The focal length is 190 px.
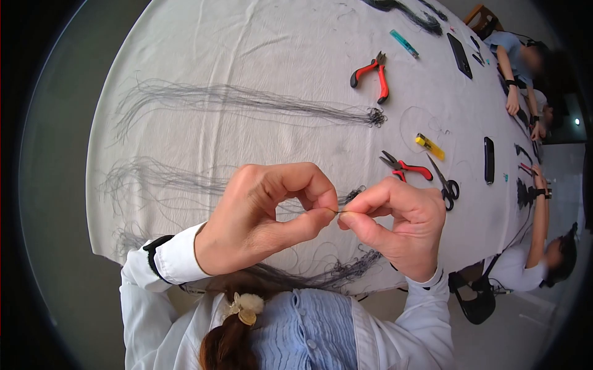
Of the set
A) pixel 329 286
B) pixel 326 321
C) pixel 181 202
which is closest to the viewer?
pixel 326 321

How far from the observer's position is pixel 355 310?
0.215 m

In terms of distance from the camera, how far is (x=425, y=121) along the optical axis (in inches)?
12.29

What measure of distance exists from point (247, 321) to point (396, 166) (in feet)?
0.998

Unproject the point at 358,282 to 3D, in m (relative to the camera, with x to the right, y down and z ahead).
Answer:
(0.086, 0.166, 0.294)

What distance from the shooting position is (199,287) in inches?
9.59

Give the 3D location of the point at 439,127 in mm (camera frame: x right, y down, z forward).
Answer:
(275, -125, 318)

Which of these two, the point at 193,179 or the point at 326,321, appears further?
the point at 193,179

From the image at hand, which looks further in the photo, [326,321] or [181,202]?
[181,202]

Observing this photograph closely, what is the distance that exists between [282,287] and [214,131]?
0.252 m

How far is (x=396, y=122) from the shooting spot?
296 millimetres

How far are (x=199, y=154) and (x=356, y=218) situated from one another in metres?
0.228

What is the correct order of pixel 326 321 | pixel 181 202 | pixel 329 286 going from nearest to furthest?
pixel 326 321, pixel 181 202, pixel 329 286

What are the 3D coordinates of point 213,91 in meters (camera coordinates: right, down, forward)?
(-0.144, -0.143, 0.234)

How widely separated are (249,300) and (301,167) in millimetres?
158

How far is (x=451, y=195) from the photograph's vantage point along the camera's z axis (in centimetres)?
32.8

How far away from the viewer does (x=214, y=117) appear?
238 mm

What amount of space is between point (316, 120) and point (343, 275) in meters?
0.249

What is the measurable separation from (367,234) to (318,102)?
0.215 m

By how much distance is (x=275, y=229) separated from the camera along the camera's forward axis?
0.117m

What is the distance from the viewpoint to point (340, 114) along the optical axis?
10.78 inches

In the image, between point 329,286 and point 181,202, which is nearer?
point 181,202

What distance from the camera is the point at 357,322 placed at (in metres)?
0.185
